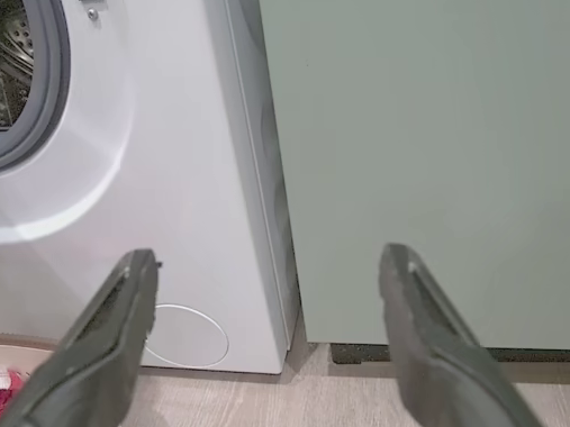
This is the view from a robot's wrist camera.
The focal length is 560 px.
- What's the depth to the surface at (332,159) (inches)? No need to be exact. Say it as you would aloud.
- nineteen inches
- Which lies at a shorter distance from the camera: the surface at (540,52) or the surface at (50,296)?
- the surface at (540,52)
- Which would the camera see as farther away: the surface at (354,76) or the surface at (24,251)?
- the surface at (24,251)
